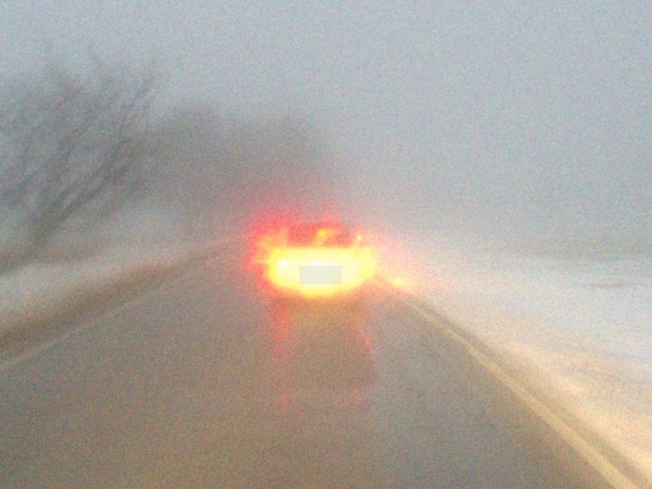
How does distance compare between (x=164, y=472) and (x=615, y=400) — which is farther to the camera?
(x=615, y=400)

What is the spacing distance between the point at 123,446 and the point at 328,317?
41.6 ft

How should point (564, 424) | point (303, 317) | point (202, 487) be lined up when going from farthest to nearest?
point (303, 317) → point (564, 424) → point (202, 487)

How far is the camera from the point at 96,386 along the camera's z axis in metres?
11.2

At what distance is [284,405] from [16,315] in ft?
30.4

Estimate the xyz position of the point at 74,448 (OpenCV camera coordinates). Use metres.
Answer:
(-1.63, 1.26, 8.20)

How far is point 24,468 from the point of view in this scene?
7644 millimetres

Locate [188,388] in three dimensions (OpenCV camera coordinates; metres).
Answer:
(-1.21, 1.21, 11.14)

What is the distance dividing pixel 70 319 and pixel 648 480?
43.5 ft

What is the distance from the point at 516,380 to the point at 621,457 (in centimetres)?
374

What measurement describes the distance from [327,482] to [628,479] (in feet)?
5.70

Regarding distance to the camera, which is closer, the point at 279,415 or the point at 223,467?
the point at 223,467

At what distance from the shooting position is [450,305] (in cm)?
2065

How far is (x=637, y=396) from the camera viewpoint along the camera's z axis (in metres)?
10.7

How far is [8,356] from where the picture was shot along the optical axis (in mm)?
14050

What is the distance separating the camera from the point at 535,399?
10268mm

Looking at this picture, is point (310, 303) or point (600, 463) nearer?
point (600, 463)

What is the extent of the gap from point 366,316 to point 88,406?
11.0 meters

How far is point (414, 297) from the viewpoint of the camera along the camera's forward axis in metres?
21.9

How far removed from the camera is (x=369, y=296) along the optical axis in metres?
20.9

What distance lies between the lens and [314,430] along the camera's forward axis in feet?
28.3

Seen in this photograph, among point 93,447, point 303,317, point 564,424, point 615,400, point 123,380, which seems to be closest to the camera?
point 93,447

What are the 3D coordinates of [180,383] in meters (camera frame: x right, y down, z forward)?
(-1.32, 1.20, 11.37)
